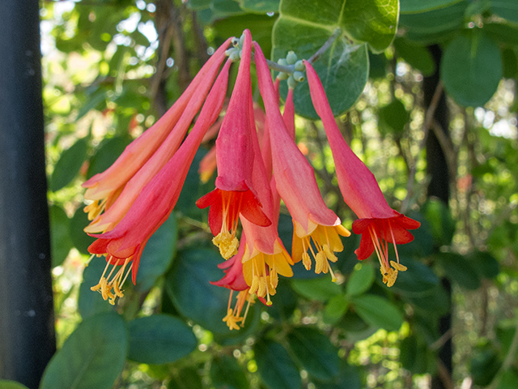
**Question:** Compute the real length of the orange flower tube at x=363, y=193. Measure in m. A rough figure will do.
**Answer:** About 0.05 meters.

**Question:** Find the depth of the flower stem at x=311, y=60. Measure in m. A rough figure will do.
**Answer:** 0.16 meters or so.

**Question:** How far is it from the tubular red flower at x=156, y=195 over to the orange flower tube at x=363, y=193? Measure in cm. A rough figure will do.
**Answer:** Best guess: 4 centimeters.

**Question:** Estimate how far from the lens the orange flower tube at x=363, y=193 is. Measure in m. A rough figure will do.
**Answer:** 0.14 meters.

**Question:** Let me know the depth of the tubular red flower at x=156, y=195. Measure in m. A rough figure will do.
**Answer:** 0.14 meters, roughly.

